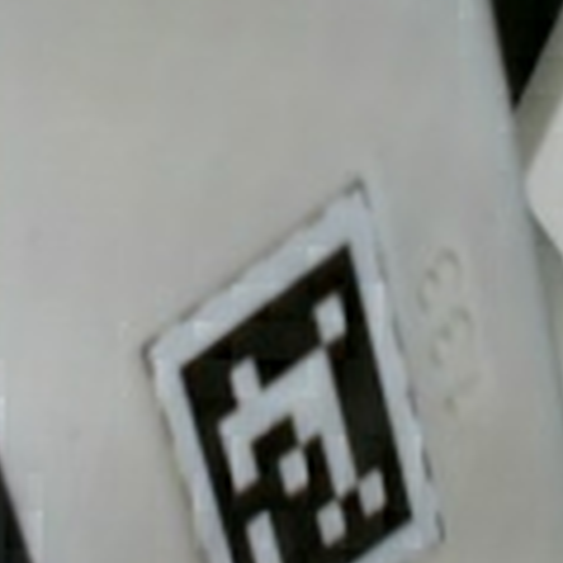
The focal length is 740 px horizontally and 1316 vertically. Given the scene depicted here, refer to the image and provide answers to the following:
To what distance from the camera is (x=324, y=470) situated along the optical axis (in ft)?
0.27

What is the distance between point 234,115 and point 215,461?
2.1 cm

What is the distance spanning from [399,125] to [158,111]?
0.03 m

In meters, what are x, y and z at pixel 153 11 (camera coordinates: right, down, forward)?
(-0.013, -0.015, 0.075)

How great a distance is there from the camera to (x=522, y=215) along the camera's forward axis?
0.08 meters

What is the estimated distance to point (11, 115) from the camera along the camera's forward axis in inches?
2.99

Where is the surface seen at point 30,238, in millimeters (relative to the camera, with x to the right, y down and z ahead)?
(-25, -2, 78)

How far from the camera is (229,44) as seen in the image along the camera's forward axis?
76 mm

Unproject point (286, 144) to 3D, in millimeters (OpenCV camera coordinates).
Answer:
(1, -8, 77)

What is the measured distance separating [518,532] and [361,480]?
0.060ft

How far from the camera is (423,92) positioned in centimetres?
7.6

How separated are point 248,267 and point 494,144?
27mm

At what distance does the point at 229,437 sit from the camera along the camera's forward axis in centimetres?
8.1

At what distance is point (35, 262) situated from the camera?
7.8 centimetres

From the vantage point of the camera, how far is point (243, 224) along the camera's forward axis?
78 millimetres

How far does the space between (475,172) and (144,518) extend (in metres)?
0.04

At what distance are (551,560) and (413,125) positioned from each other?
3.3 centimetres

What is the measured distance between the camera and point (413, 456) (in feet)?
0.27
